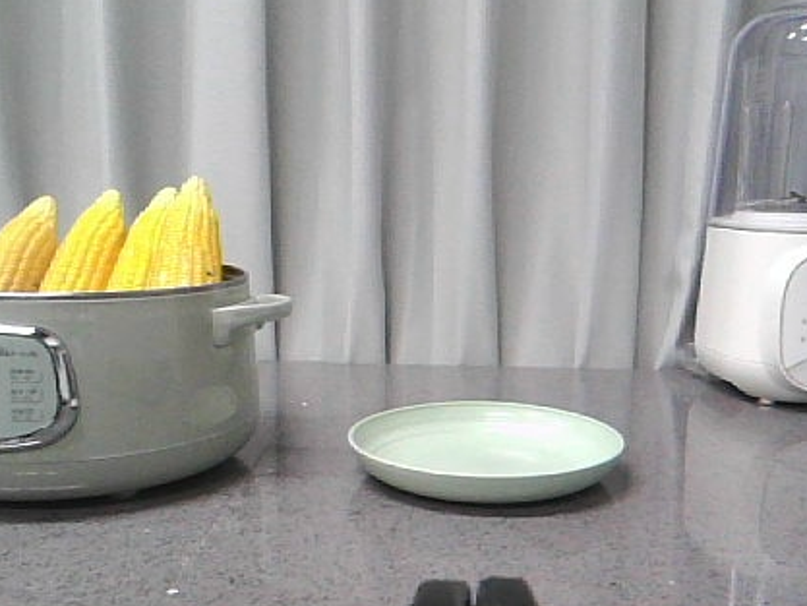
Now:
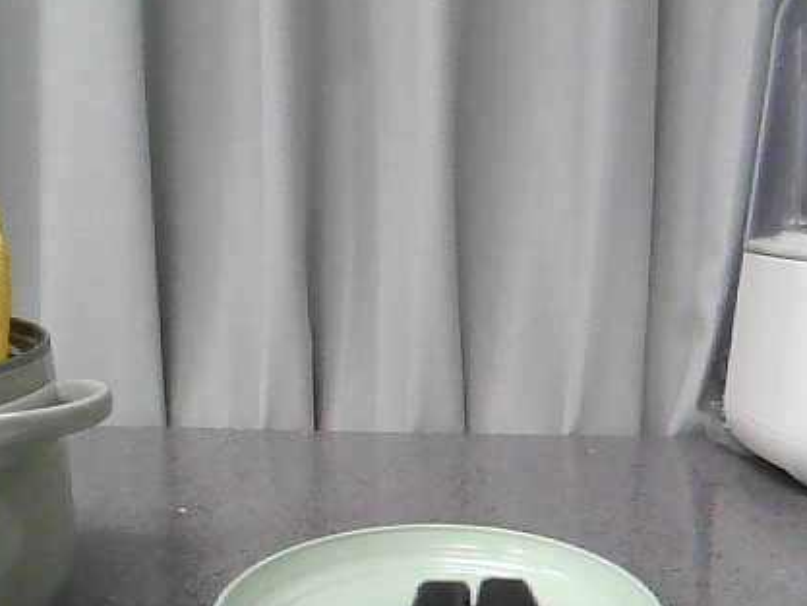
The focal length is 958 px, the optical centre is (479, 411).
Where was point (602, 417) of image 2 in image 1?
[605, 354]
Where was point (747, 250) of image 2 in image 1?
[709, 225]
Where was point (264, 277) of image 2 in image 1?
[350, 248]
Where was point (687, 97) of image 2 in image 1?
[667, 111]
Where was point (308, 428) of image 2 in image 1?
[382, 362]
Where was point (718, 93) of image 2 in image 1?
[690, 108]
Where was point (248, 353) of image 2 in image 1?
[337, 305]
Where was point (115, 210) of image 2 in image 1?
[243, 198]
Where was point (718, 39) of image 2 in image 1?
[690, 68]
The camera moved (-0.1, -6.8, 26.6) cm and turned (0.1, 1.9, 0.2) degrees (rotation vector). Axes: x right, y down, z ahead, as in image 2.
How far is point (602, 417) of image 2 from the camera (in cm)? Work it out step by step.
In image 1: (605, 354)
Lens distortion: small
Without the rotation = (605, 354) rotated by (-0.1, -1.9, -0.2) degrees = (573, 356)
Shift in y = 356 - 417 = -61 px
Pixels from centre = 356 - 411 = -55 px
Depth = (focal length * move down - pixels from centre * move ahead) / shift = (958 * (-6.8) - (-55) * 26.6) / (-61) = (-6514.4 - (-1463)) / (-61) = -5051.4 / (-61) = 82.8 cm
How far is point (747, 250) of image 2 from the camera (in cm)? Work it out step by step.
In image 1: (709, 225)
Lens distortion: small
Without the rotation = (709, 225) rotated by (-0.1, -1.9, -0.2) degrees = (675, 227)
Shift in x = 675 - 747 = -72 px
Pixels from centre = 675 - 479 = 196 px
Depth = (focal length * move right - pixels from centre * move ahead) / shift = (958 * (-0.1) - 196 * 26.6) / (-72) = (-95.8 - 5213.6) / (-72) = -5309.4 / (-72) = 73.7 cm
